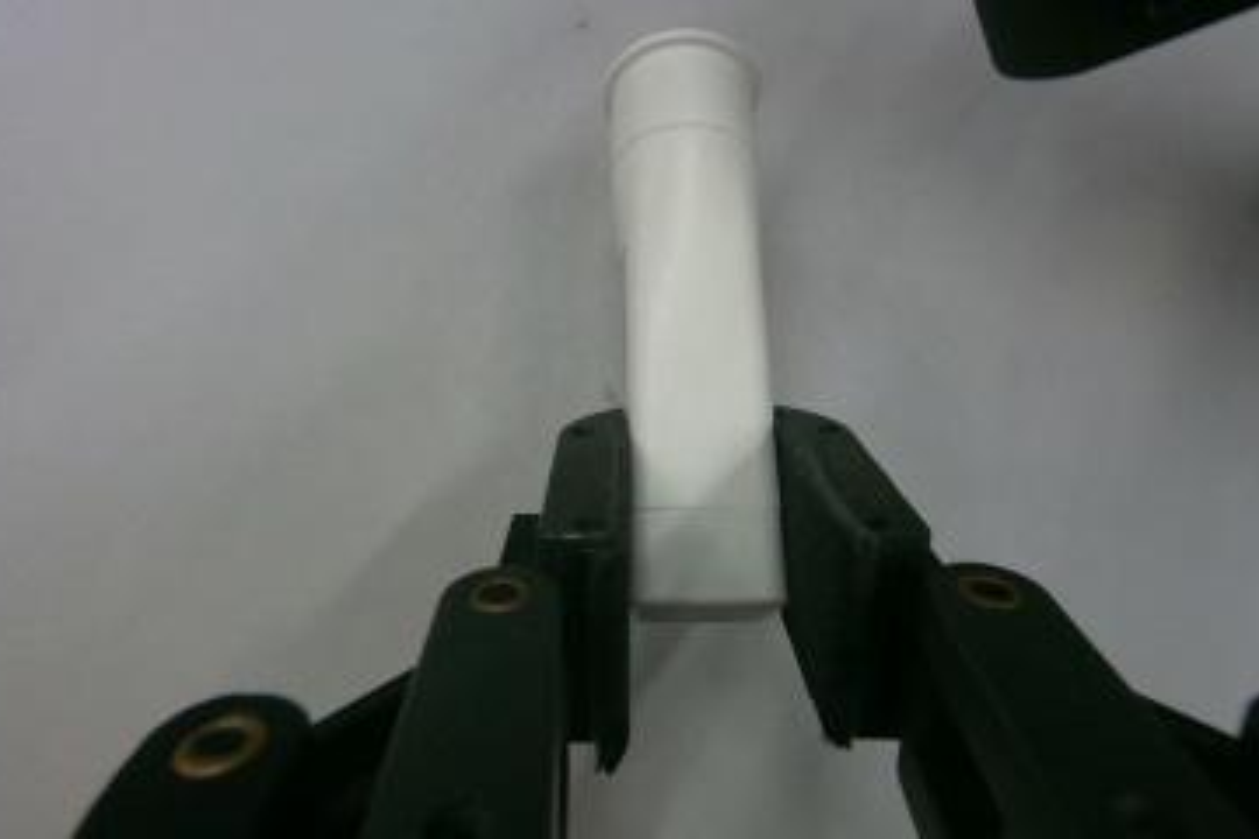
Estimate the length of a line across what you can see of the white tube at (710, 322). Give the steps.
Real span: about 1.7 cm
Opposite edges: (627, 327), (763, 320)
Span in the image = sqrt((763 - 627)^2 + (327 - 320)^2) = 136 px
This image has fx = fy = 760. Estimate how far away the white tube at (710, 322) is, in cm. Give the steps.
Distance from the camera = focal length * real span / span in the image = 760 * 1.7 / 136 = 9.5 cm
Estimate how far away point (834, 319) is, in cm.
15.5
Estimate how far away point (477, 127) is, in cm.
16.9
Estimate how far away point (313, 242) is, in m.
0.151
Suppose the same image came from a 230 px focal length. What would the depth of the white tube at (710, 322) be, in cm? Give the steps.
Distance from the camera = focal length * real span / span in the image = 230 * 1.7 / 136 = 2.9 cm
